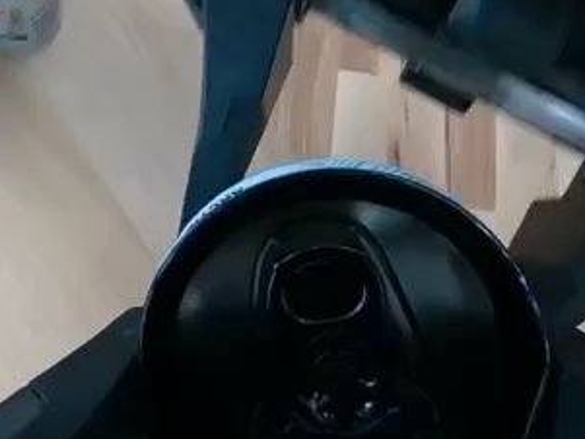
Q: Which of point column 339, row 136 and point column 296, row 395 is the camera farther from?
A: point column 339, row 136
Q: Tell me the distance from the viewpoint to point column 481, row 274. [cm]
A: 9
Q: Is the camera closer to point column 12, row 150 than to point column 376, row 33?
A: no
